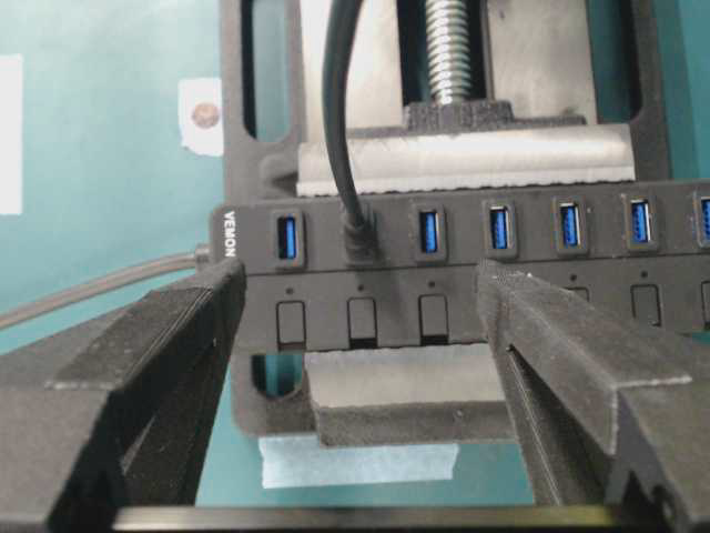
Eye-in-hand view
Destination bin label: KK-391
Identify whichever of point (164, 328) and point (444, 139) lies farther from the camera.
Point (444, 139).
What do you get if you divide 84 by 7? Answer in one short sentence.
84 divided by 7 is 12.
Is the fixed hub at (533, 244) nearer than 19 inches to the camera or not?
Yes.
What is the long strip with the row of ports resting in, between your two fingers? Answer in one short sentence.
It is held in a vise with metal-faced jaws.
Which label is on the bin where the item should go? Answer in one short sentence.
The item should go in the bin labelled KK-391.
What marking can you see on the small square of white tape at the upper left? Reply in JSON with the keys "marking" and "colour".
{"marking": "round spot", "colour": "reddish brown"}
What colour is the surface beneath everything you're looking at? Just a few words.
Teal green
